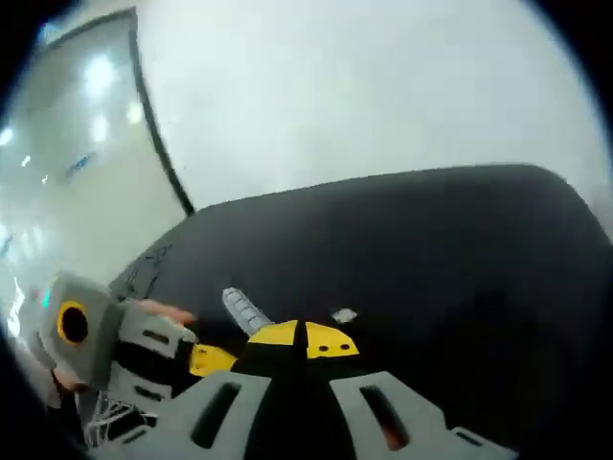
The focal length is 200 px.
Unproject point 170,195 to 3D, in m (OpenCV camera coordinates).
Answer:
(-0.681, -0.171, 0.840)

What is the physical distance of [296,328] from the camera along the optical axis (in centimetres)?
9.4

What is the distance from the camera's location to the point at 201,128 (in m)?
0.547

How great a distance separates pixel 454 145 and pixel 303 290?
12.74 inches

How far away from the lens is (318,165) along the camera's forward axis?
16.36 inches

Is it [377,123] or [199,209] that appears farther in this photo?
[199,209]

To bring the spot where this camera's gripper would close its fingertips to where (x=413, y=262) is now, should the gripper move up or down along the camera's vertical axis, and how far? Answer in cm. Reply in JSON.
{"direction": "up", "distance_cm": 2.9}

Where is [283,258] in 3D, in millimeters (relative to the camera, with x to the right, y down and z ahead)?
(-24, 33, 226)

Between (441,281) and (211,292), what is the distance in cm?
23.7

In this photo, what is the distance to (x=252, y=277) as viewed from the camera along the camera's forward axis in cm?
21.6

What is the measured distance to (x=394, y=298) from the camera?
12.5 cm

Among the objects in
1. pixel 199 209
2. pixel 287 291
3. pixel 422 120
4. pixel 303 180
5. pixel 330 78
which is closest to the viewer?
pixel 287 291

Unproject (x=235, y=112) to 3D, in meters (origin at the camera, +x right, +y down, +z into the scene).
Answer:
(-0.184, -0.305, 0.442)

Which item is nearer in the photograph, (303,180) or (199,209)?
(303,180)

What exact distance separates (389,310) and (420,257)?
0.184 ft

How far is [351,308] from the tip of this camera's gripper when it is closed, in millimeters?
22

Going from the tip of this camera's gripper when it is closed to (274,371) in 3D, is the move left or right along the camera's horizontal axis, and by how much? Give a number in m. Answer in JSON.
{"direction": "left", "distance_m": 0.023}

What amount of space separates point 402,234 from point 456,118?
0.236 metres

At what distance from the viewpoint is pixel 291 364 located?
6.5 cm

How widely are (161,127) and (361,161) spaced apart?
924mm

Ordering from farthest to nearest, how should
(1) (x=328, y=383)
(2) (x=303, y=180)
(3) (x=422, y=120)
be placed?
(2) (x=303, y=180), (3) (x=422, y=120), (1) (x=328, y=383)

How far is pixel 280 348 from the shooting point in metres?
0.075

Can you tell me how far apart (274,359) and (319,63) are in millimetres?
415

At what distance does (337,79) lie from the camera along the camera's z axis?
0.284 meters

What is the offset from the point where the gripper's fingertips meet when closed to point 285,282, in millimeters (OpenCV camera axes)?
(-30, -5, 60)

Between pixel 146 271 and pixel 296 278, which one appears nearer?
pixel 296 278

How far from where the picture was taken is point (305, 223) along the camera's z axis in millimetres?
284
